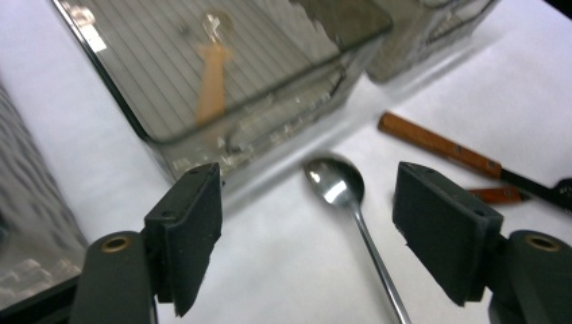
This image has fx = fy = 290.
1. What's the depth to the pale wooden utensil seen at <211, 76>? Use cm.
22.7
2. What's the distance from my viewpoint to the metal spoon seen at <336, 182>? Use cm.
19.8
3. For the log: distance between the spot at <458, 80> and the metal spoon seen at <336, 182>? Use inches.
6.7
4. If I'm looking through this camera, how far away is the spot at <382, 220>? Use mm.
200
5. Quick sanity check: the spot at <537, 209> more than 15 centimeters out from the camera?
yes
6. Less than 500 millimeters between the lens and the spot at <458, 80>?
yes
